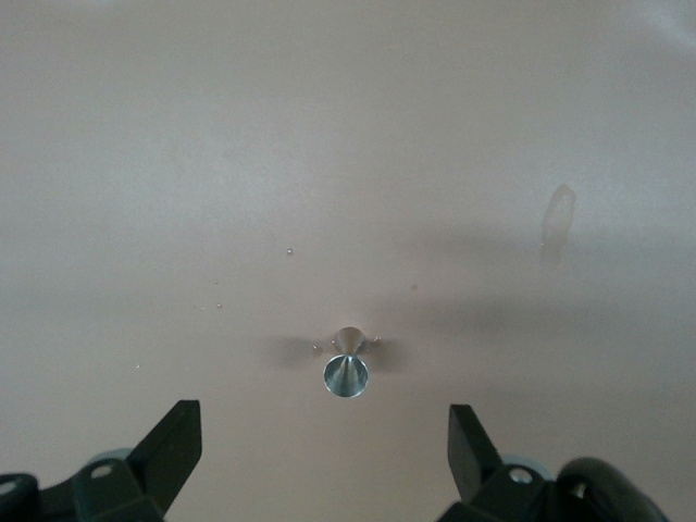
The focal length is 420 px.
The along-axis distance from the fingertips to the jigger seen at column 346, row 368 works out to 11 inches.
